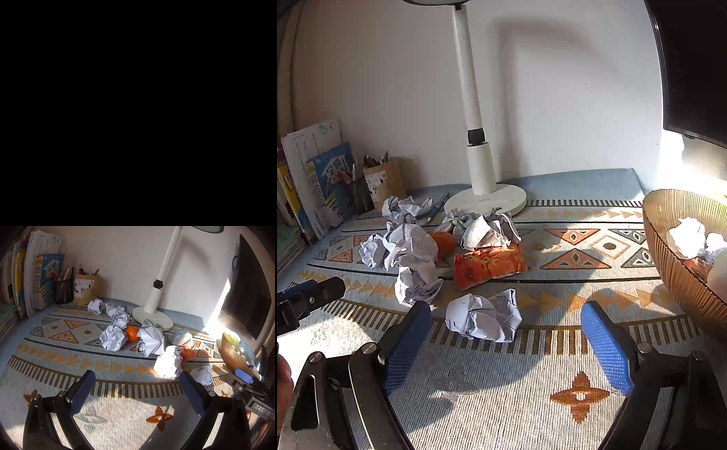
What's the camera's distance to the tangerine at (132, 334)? 233 mm
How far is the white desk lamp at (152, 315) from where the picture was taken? 380 mm
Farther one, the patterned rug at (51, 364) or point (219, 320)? point (219, 320)
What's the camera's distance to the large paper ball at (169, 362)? 178 mm
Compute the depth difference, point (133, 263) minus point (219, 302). -115 mm
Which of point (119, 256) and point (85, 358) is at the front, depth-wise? point (85, 358)
